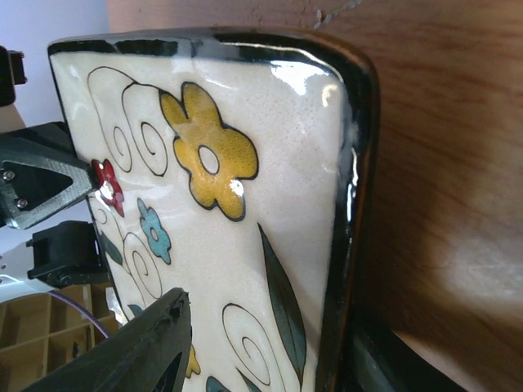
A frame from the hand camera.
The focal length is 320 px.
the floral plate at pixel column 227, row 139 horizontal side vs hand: left
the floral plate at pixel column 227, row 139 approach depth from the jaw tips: 20 mm
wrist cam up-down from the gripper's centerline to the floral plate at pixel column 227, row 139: 44 mm up
